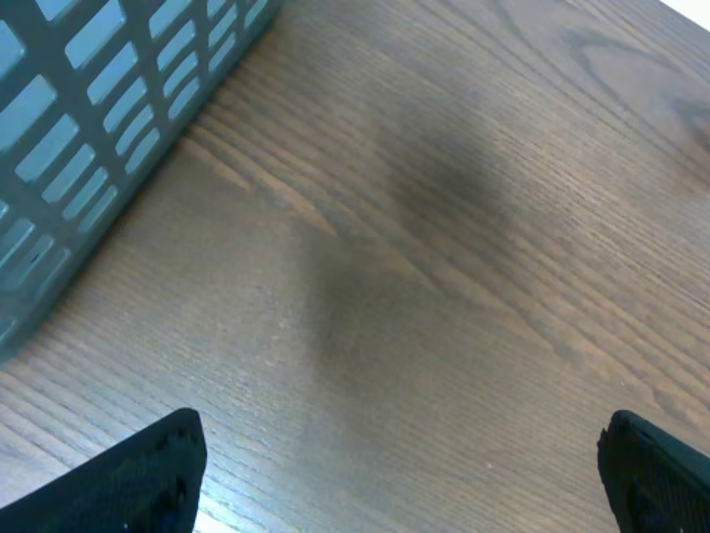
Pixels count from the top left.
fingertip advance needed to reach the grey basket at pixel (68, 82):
4 inches
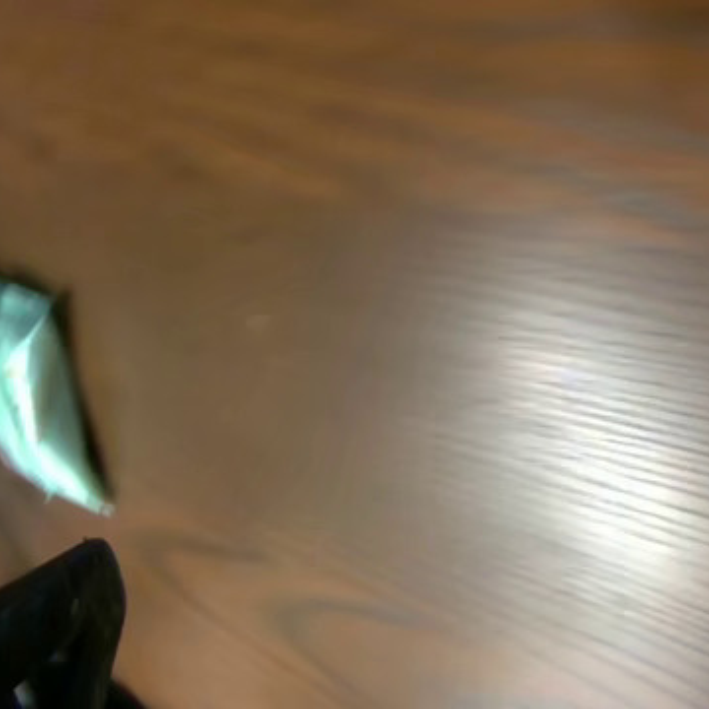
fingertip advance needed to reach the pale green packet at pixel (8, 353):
8 inches
